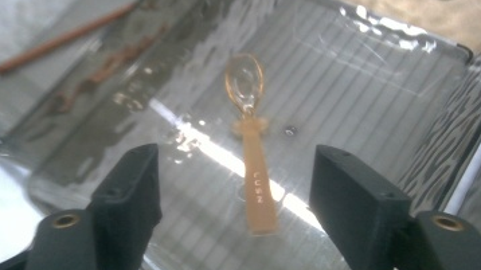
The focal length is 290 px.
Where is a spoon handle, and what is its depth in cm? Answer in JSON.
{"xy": [262, 211], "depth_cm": 18.3}
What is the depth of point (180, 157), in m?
0.21
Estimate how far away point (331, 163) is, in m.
0.09
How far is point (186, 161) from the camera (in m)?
0.21
